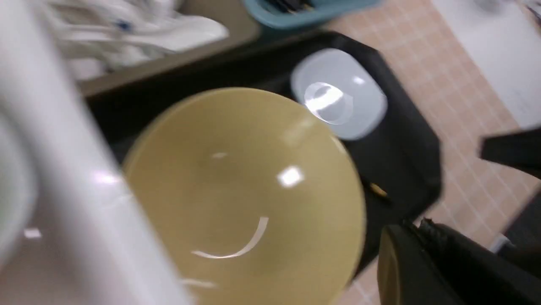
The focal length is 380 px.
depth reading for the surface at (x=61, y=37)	35.4 centimetres
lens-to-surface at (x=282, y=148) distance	40.0 centimetres
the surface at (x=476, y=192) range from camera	58.9 centimetres
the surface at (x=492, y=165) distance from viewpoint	63.5 centimetres
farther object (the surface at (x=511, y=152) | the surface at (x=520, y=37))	the surface at (x=520, y=37)
